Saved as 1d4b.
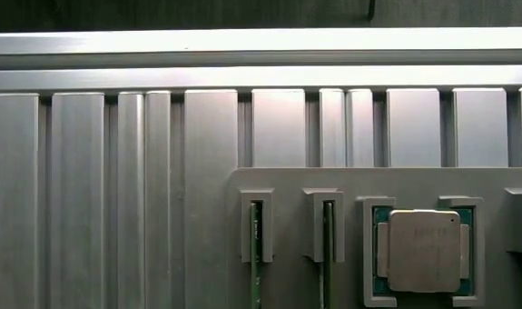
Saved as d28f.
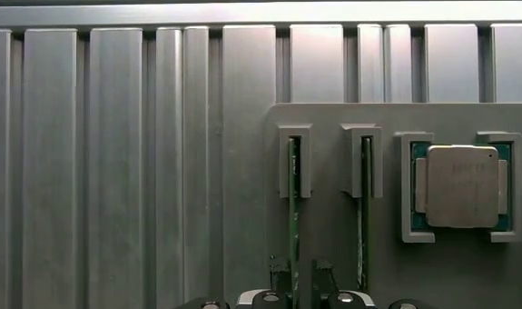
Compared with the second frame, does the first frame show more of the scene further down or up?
Up
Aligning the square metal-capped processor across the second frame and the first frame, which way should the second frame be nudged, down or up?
Down
